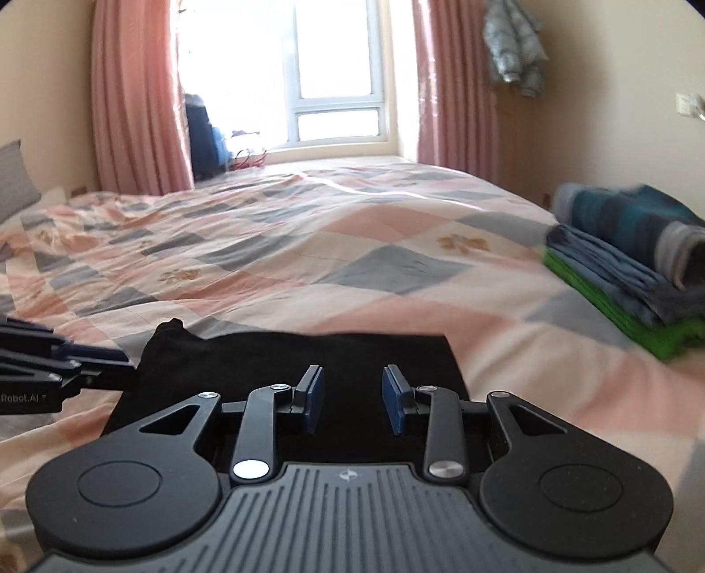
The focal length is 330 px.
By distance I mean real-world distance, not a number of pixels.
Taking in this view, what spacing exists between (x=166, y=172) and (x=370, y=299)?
6.272 feet

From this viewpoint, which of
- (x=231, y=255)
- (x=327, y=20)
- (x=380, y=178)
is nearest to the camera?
(x=231, y=255)

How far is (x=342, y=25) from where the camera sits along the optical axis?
1987 millimetres

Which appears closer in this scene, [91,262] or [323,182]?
[91,262]

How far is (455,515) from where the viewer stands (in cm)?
4.4

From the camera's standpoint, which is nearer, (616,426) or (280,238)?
(616,426)

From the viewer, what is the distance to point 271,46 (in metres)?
2.027

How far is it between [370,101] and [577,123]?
5.443 feet

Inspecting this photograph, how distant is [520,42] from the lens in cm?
114.3

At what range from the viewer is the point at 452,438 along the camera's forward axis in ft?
0.221

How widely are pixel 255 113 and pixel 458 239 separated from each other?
2484 mm

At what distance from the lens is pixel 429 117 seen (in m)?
1.709

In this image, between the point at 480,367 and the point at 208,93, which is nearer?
the point at 480,367

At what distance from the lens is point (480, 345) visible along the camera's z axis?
0.974ft

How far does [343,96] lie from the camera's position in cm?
231.3

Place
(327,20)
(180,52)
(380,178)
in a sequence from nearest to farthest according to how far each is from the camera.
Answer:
(380,178), (180,52), (327,20)

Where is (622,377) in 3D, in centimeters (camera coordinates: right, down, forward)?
(25.9, 7.2, 23.0)

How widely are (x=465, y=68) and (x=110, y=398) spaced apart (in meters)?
2.086

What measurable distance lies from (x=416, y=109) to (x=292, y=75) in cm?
116.5

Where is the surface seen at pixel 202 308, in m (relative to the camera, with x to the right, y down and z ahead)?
(-0.205, 0.010, 0.416)

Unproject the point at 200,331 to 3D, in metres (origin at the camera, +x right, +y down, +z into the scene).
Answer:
(-0.181, 0.035, 0.361)

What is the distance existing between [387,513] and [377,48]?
2.922m

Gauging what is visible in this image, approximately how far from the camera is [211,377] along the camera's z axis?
0.206 m
